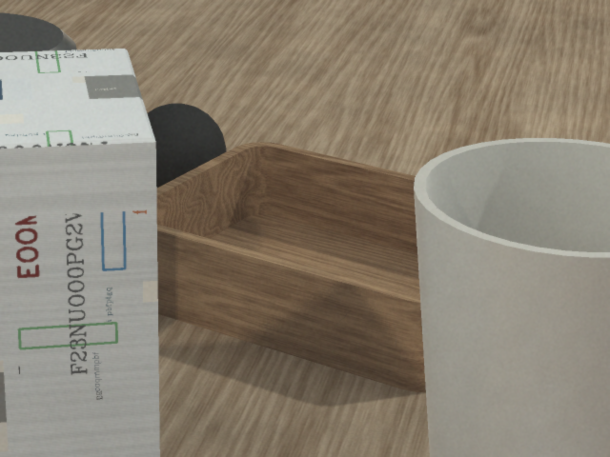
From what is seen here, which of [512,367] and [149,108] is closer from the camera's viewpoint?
[512,367]

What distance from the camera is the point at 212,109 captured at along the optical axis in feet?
2.67

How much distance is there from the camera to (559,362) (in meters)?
0.39

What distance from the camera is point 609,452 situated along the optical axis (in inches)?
16.02

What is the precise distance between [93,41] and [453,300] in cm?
55.2

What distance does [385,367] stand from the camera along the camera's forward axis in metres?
0.55

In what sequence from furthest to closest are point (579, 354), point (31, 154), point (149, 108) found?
point (149, 108), point (579, 354), point (31, 154)

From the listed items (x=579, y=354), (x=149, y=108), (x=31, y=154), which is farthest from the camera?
(x=149, y=108)

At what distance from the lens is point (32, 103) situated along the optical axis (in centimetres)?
36.6

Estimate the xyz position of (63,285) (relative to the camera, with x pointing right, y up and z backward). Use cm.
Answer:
(-5.4, -1.3, -35.6)

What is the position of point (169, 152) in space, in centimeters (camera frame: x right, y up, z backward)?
(-5.7, 3.2, -67.2)

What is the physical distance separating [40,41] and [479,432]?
190 millimetres

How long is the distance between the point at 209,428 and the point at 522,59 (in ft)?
1.46

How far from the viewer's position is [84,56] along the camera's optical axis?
39.9 centimetres

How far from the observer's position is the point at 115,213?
0.35 meters

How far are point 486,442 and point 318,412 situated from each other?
128mm

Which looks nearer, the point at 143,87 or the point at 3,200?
the point at 3,200

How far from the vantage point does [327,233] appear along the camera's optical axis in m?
0.66

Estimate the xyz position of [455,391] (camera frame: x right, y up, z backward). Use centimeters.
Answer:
(3.9, -4.2, -41.4)

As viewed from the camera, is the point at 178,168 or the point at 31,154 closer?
the point at 31,154

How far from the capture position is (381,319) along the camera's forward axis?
0.54m

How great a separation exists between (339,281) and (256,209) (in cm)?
13.7
